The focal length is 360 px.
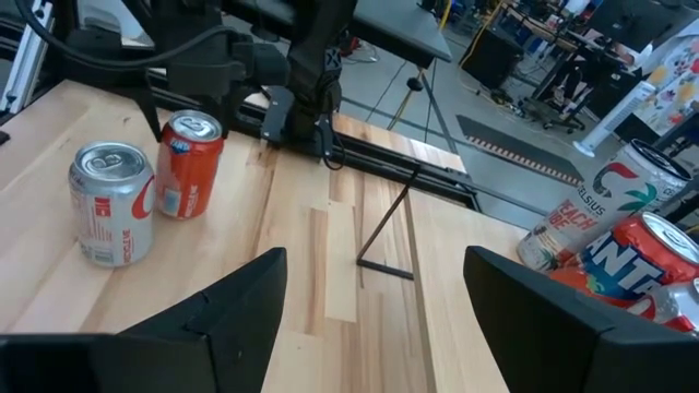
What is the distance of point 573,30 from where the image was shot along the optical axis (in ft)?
12.260

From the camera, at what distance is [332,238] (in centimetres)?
51.1

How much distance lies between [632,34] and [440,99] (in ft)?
6.418

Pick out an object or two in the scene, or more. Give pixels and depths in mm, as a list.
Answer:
- can (188, 164): 373 mm

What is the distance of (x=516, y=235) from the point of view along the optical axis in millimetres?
432

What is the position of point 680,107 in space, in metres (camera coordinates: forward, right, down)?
(4.028, 3.823, -1.051)

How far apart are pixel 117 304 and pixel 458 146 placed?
2788mm

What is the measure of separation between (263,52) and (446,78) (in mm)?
4024

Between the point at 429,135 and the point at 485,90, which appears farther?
the point at 485,90

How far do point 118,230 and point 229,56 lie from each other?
0.190 metres

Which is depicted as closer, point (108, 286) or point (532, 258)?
point (108, 286)

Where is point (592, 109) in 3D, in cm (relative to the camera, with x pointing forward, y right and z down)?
(403.6, 281.7, -102.8)

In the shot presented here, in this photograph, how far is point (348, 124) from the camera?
75.9cm

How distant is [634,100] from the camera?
12.135 feet

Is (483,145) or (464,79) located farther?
(464,79)

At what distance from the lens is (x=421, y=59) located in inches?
37.95

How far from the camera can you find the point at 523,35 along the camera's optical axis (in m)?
4.178

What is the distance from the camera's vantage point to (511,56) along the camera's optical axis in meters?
3.940
